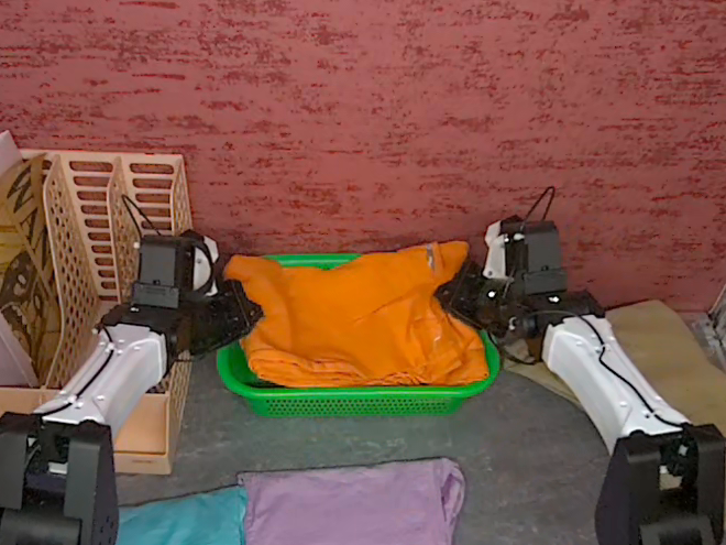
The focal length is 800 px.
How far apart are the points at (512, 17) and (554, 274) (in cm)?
29.8
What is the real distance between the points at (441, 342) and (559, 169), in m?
0.28
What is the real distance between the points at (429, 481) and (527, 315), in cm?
27.1
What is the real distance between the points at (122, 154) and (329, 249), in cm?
32.1
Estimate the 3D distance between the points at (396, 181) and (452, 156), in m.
0.08
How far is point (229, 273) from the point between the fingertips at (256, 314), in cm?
8.4
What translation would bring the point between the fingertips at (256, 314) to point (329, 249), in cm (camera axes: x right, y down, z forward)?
10.0, -10.6, 11.0
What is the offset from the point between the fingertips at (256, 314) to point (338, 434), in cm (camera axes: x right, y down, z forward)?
11.0, 16.2, 2.3
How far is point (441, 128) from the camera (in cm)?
101.3
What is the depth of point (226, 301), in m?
0.97
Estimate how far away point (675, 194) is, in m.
1.11
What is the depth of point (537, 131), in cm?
102.0
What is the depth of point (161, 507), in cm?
100.1
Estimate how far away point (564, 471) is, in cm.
106.2
